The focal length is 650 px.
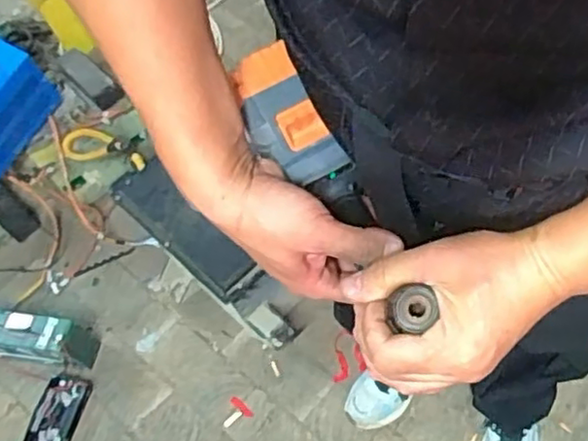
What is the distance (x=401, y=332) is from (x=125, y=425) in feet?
3.553

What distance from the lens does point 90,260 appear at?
4.999ft

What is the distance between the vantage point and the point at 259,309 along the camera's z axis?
4.222 ft

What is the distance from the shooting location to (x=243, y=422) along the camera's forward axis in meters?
1.302

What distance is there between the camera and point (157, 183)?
4.196ft

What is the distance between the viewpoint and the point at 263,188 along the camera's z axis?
0.449 metres

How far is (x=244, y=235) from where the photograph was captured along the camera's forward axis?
17.83 inches

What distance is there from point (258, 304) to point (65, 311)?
456mm

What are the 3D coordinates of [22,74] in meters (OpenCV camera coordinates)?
(-0.514, -0.278, 1.434)

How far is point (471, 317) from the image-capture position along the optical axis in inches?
14.44

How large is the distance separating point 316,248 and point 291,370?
93.1 cm

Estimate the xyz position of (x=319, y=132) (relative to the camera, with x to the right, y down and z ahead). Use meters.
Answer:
(0.022, -0.061, 0.481)

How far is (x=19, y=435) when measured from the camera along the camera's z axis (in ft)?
4.492

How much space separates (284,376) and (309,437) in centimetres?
13.6

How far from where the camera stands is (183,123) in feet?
1.423

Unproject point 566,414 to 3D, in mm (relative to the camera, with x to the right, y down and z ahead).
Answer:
(531, 380, 1177)
